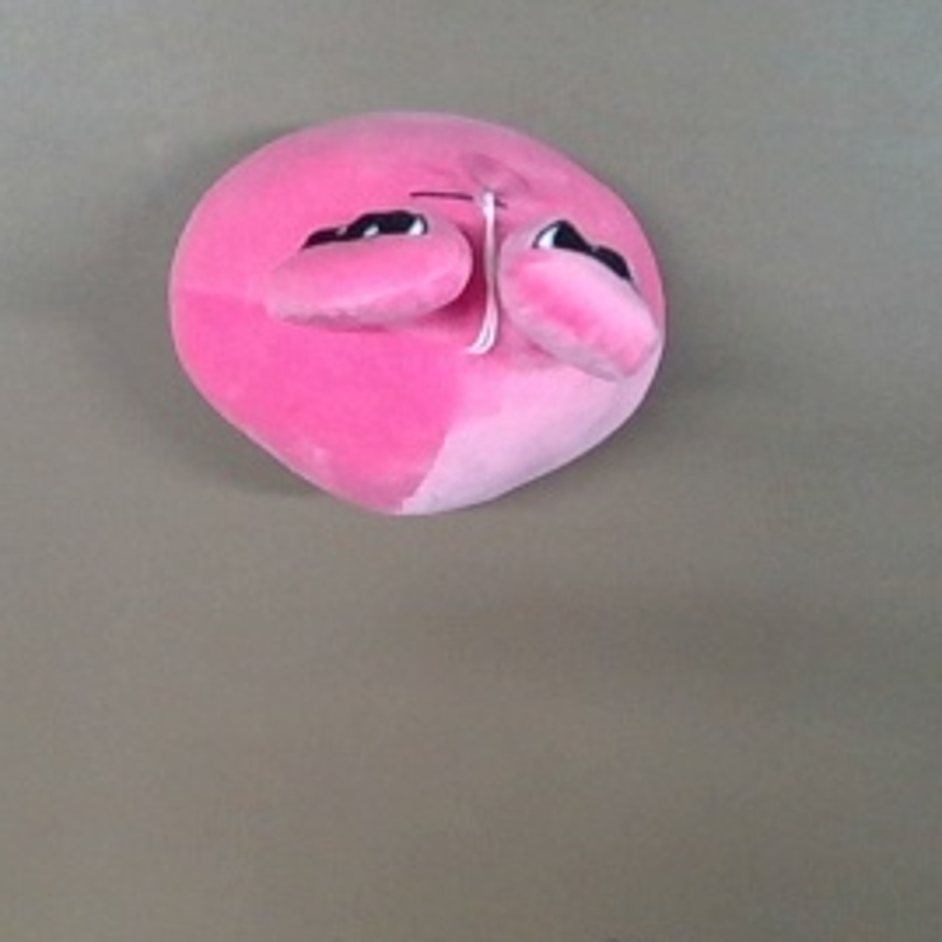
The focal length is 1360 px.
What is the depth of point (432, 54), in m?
0.558
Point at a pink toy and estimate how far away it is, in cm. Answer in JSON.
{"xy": [411, 299], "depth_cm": 39.7}
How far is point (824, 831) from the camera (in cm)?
63.1
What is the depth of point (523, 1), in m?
0.551
